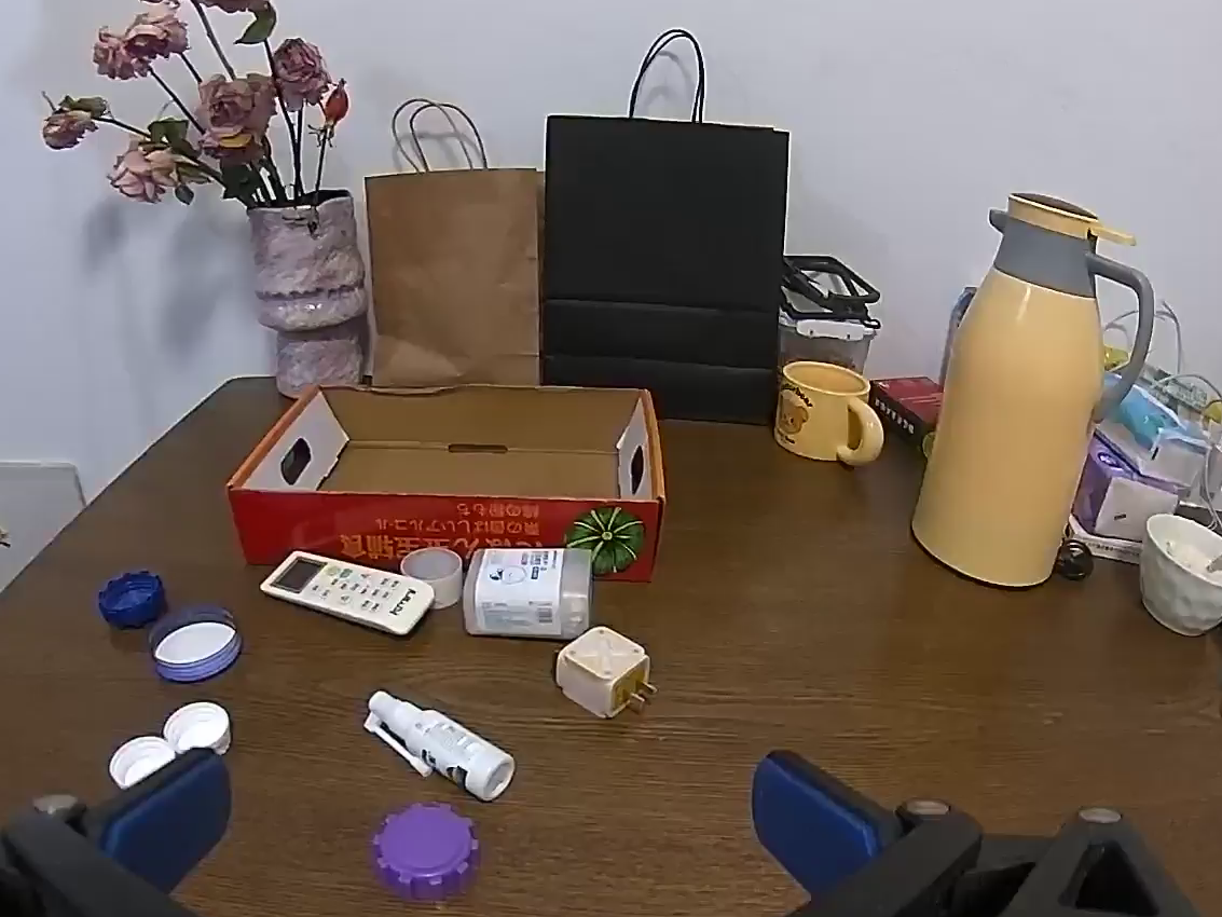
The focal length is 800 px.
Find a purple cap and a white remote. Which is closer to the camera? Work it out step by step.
Purple cap: pixel (423, 851), depth ≈ 37.8 cm
White remote: pixel (374, 598), depth ≈ 55.0 cm
Depths: 37.8 < 55.0
Closer to the camera: purple cap
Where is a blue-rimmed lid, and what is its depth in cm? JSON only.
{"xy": [195, 642], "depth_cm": 53.7}
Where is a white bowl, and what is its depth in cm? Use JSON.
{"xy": [1171, 588], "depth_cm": 49.2}
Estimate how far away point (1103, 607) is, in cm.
54.2
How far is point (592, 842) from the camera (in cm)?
40.2
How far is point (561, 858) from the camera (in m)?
0.39
